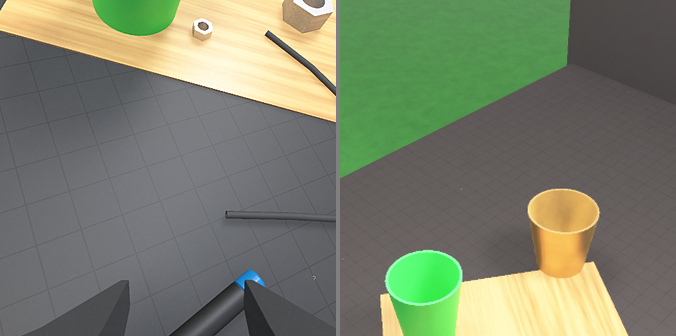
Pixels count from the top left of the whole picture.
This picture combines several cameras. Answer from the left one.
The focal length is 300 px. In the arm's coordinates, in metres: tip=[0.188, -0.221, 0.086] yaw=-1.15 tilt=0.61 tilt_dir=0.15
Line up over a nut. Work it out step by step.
Nut: pixel (203, 27)
Where the gripper would land if lowered vertically: (164, 289)
Error right in the picture ≈ 0.023 m
Error up in the picture ≈ 0.174 m
Picture right, in the arm's axes = (cos(yaw), sin(yaw)) = (cos(-1.15), sin(-1.15)) = (0.408, -0.913)
Picture up, in the arm's axes = (-sin(yaw), cos(yaw)) = (0.913, 0.408)
Move = error right * picture right + error up * picture up = 0.023 * (0.408, -0.913) + 0.174 * (0.913, 0.408) = (0.168, 0.050) m
Goal = tip + move = (0.188, -0.221) + (0.168, 0.050) = (0.356, -0.171) m
Length of the move = sqrt(0.168^2 + 0.050^2) = 0.175 m
Lined up to begin with (within 0.02 m)? 0.175 >= 0.02, so no
